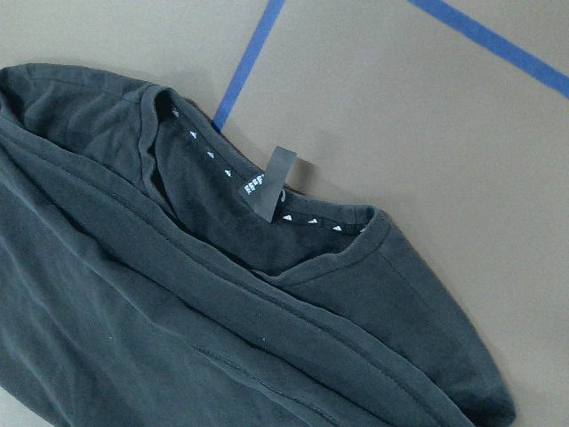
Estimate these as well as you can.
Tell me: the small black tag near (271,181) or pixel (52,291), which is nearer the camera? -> small black tag near (271,181)
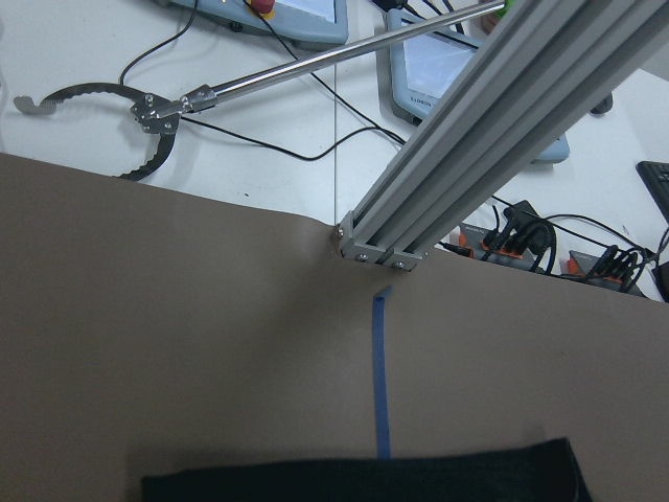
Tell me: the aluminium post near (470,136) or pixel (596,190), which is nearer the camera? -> aluminium post near (470,136)
